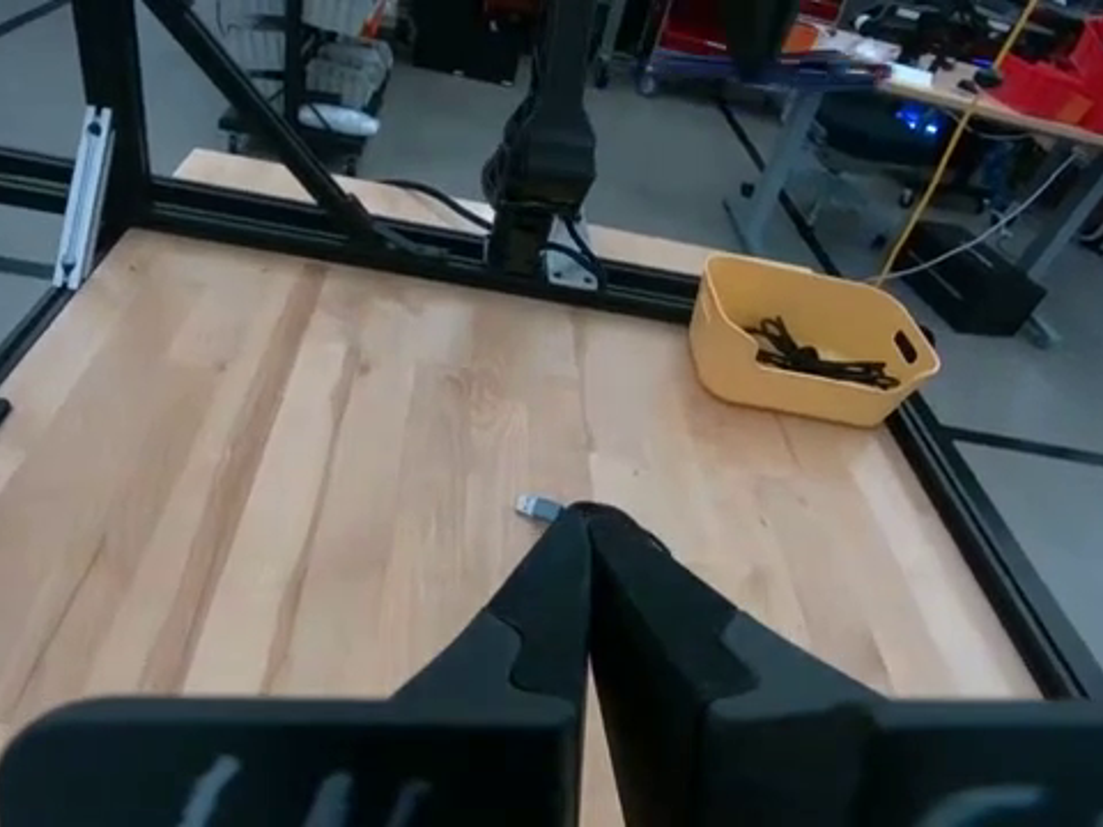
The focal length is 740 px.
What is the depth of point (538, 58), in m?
0.616
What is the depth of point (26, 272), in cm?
194.6
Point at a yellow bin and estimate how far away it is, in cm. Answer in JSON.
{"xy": [844, 318], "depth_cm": 71.7}
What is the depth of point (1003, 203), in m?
3.505
